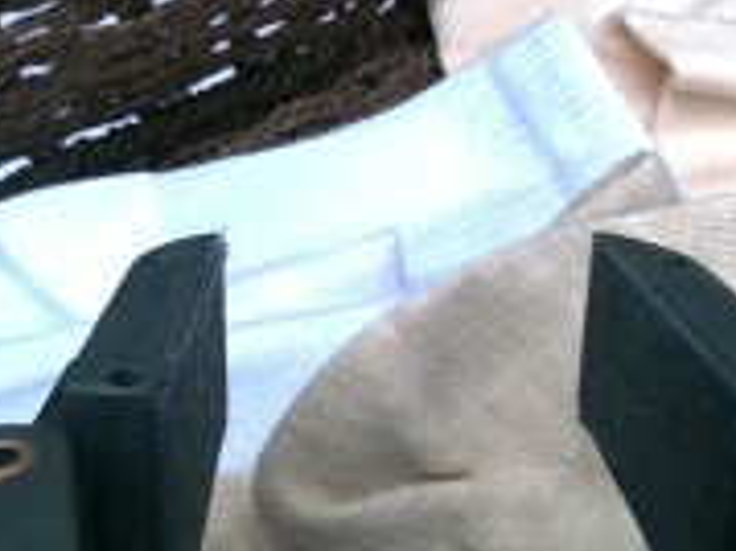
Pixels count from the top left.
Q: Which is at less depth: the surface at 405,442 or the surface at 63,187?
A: surface at 405,442
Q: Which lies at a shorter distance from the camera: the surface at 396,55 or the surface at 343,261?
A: surface at 343,261
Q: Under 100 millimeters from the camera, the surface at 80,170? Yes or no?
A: no
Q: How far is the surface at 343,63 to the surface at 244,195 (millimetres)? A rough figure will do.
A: 50
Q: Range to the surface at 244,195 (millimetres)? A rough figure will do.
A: 189
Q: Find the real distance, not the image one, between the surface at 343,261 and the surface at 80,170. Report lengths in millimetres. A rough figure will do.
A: 74
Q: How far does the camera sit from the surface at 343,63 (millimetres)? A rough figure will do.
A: 219
